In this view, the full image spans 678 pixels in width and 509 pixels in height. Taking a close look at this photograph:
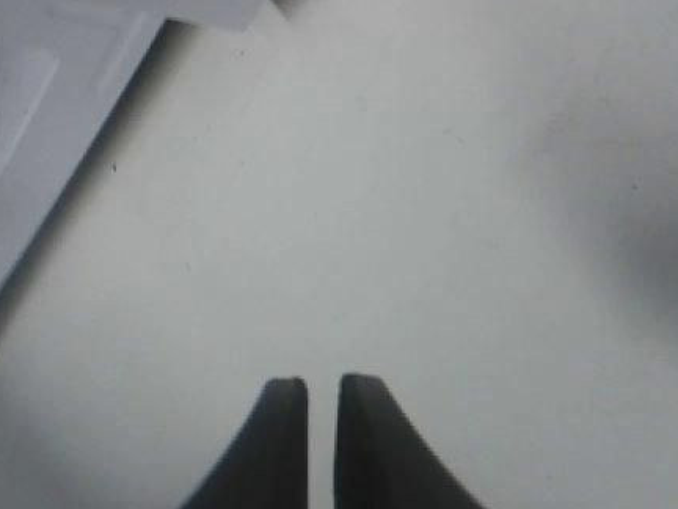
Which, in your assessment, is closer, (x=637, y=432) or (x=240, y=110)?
(x=637, y=432)

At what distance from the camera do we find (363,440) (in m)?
0.10

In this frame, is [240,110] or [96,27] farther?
[240,110]

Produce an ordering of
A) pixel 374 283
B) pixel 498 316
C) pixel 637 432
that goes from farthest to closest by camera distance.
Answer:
pixel 374 283
pixel 498 316
pixel 637 432

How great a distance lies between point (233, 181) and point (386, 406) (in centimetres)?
17.5

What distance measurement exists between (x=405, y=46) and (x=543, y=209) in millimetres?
63

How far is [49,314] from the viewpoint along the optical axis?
35.8 cm

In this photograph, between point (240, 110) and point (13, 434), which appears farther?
point (13, 434)

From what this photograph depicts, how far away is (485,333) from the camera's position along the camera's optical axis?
0.20 meters

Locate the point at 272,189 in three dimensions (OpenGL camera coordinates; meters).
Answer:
(-0.022, 0.022, -0.258)

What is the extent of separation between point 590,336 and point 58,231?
0.813 feet

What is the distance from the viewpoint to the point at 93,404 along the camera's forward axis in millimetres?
334

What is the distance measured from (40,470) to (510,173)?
272 mm

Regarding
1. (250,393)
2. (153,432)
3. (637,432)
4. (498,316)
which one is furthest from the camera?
(153,432)

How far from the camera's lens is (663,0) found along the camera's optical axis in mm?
173

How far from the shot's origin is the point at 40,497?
363 millimetres

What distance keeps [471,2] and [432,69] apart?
0.02 metres

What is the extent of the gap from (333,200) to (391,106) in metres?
0.04

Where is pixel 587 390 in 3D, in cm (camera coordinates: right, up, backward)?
(5.8, -3.2, -18.7)

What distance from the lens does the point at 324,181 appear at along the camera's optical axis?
24.2 centimetres

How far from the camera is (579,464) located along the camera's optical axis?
189 mm

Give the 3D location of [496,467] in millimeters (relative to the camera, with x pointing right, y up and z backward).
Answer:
(40, -54, -204)

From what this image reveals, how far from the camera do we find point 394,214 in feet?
0.73
